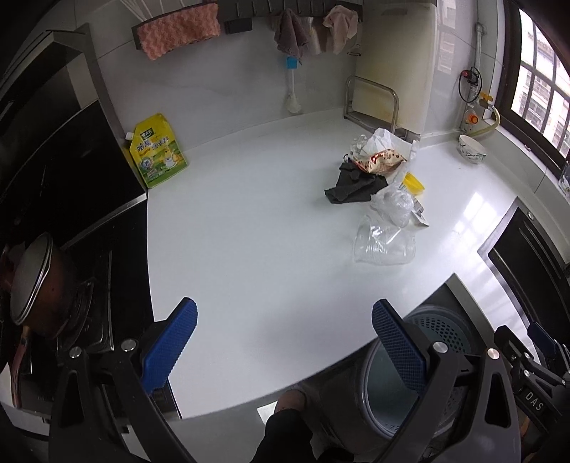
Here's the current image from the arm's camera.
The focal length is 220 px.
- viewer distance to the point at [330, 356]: 25 cm
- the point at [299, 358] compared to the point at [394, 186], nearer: the point at [299, 358]
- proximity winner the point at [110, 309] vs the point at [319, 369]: the point at [319, 369]
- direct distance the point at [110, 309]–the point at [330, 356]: 39 cm
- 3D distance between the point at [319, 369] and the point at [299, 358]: 3 cm
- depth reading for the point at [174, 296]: 31 cm
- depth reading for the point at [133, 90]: 34 cm
